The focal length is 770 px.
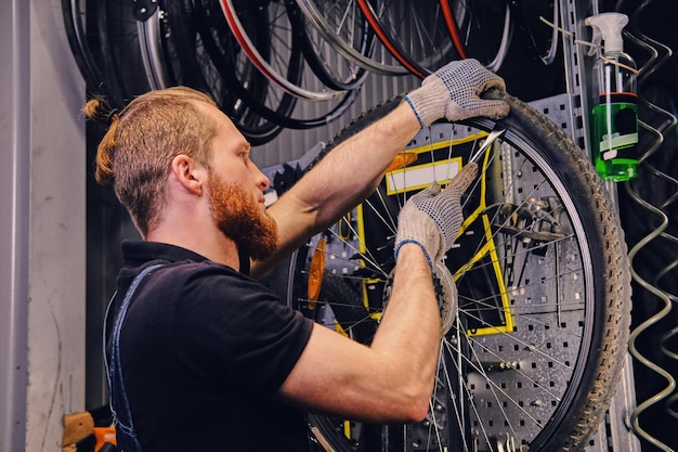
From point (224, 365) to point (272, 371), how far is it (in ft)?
0.24

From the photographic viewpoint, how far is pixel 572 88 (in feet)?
5.69

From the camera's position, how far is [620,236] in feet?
4.72

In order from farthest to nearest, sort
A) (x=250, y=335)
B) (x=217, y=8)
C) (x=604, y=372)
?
(x=217, y=8), (x=604, y=372), (x=250, y=335)

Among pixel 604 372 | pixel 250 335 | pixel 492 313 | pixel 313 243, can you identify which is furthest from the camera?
pixel 313 243

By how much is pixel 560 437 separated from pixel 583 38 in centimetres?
88

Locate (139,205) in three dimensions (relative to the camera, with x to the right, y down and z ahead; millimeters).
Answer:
(-364, -37, 1408)

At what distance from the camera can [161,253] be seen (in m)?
1.32

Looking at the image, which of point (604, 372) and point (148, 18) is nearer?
point (604, 372)

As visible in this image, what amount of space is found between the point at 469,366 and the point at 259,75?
4.68 feet

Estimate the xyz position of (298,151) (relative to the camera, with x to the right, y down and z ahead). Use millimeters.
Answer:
(-133, -245, 2535)

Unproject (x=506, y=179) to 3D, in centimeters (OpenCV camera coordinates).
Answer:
(39, -11, 182)

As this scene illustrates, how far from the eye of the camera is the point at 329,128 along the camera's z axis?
8.03ft

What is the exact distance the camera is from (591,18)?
1669 millimetres

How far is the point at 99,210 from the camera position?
2.76 meters

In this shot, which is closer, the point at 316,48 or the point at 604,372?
the point at 604,372

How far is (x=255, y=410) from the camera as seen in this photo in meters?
1.20

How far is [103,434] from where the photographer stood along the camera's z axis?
2199 mm

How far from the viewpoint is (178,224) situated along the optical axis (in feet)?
4.49

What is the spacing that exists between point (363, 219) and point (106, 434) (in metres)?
0.95

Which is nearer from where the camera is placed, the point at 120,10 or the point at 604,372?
the point at 604,372

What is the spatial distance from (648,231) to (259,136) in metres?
1.23

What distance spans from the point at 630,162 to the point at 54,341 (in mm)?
1681
